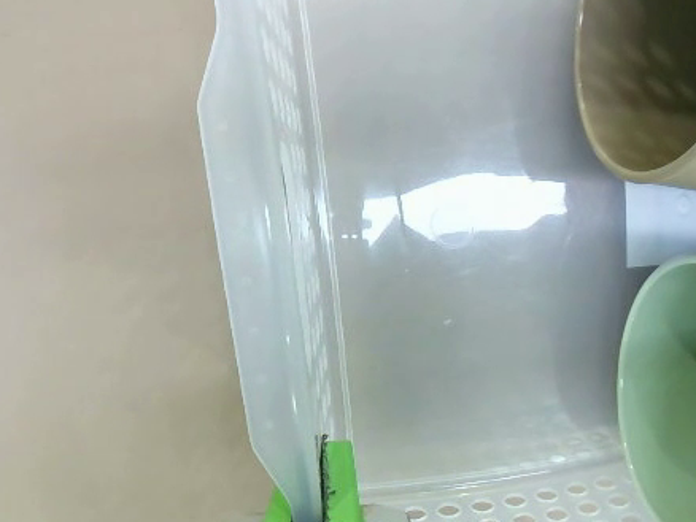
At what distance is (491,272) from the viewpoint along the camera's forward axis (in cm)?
19.6

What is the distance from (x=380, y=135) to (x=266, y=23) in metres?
0.068

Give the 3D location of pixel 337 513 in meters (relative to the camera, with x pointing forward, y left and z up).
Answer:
(0.117, 0.001, -0.055)

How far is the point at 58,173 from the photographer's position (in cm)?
19.4

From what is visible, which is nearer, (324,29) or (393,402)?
(324,29)

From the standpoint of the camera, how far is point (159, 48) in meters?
0.186

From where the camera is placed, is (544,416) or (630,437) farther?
(544,416)

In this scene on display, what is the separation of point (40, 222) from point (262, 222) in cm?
13.3

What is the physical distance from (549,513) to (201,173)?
0.580ft

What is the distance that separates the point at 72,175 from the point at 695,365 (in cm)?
23.8

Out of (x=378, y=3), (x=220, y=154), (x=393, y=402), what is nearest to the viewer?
(x=220, y=154)

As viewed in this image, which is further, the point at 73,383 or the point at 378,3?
the point at 73,383

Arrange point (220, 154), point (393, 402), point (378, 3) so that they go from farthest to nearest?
point (393, 402) → point (378, 3) → point (220, 154)

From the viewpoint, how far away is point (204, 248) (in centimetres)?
19.8

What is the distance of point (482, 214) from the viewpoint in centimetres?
19.3

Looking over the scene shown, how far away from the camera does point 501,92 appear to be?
18.4 cm

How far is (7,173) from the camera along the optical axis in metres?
0.195

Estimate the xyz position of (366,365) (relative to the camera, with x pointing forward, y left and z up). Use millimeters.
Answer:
(203, -7, -37)

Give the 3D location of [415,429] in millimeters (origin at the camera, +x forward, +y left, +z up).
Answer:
(207, -26, -62)

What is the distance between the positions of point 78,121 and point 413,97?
0.120 meters

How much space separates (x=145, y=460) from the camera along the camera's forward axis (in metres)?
0.214

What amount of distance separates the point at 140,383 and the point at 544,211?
16.2cm

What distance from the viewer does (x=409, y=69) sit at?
18.4 cm
